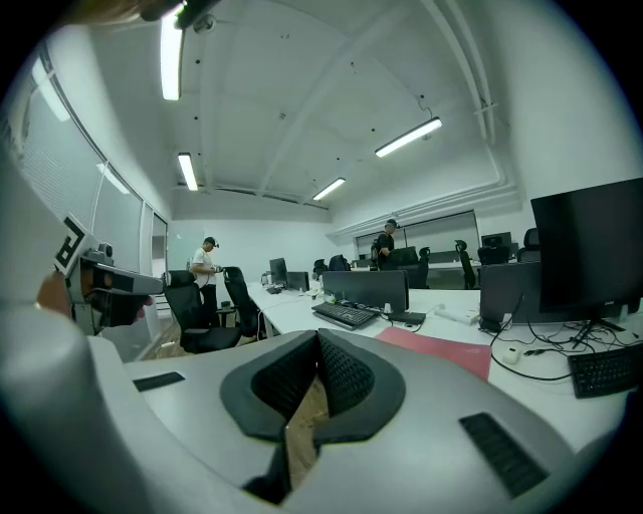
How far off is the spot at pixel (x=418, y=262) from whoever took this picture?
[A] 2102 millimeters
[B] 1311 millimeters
[B]

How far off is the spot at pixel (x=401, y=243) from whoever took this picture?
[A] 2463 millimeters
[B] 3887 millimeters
[B]

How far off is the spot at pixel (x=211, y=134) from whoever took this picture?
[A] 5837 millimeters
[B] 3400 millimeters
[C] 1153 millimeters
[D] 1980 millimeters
[D]

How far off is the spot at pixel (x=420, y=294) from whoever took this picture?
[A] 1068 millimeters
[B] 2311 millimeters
[A]

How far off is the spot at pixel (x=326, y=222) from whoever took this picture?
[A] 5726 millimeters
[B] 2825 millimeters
[A]

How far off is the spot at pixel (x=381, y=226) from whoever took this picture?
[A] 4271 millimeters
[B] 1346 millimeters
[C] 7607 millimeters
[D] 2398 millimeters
[A]

